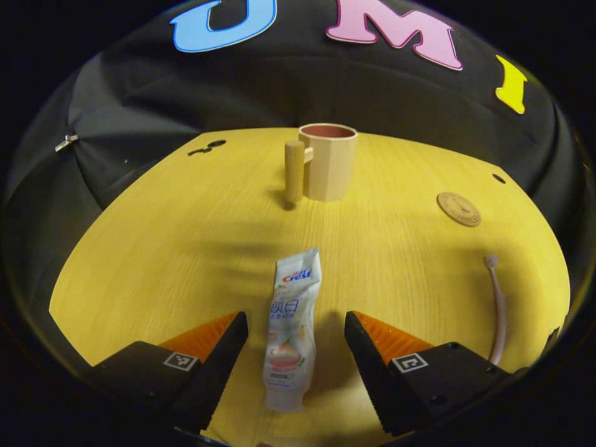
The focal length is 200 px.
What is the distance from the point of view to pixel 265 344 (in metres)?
0.14

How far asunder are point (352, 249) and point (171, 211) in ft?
0.89

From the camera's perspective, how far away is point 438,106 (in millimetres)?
334

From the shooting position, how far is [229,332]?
0.347 ft

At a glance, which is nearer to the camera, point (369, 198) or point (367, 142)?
point (369, 198)

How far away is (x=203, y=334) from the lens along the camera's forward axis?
0.10 m

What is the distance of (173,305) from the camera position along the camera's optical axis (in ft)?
0.51

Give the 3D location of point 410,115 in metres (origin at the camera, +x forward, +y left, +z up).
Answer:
(0.395, -0.298, 0.332)

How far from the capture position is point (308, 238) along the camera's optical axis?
22.3cm

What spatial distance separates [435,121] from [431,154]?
11.5 centimetres

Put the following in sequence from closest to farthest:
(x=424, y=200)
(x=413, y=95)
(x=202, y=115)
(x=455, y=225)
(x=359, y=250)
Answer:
(x=359, y=250) < (x=455, y=225) < (x=424, y=200) < (x=413, y=95) < (x=202, y=115)

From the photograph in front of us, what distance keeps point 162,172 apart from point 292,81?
0.41 metres

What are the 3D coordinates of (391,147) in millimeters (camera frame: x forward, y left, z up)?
(428, -234, 219)

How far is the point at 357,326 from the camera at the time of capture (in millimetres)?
114

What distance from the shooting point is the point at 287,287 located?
16.6 cm

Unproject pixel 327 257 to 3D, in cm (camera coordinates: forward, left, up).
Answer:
(20.3, -3.1, -4.0)

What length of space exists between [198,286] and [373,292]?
6.84 inches

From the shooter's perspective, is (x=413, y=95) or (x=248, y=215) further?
(x=413, y=95)

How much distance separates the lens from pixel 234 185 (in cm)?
30.8

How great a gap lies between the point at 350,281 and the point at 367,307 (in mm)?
34

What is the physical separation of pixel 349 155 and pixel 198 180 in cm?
26.6

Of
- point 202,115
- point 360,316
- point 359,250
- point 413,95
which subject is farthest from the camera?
point 202,115

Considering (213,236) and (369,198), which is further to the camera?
(369,198)
